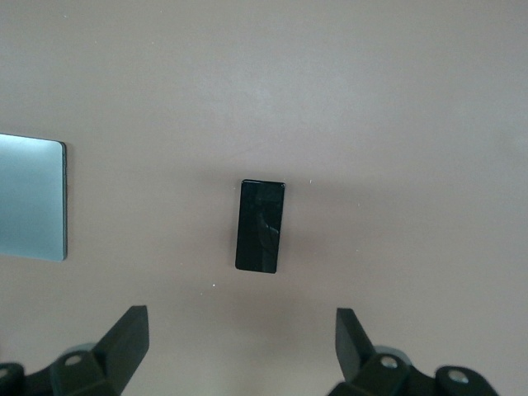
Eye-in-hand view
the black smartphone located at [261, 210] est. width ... 69 millimeters
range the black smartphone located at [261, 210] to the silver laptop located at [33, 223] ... 396 millimeters
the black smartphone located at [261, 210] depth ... 529 millimeters
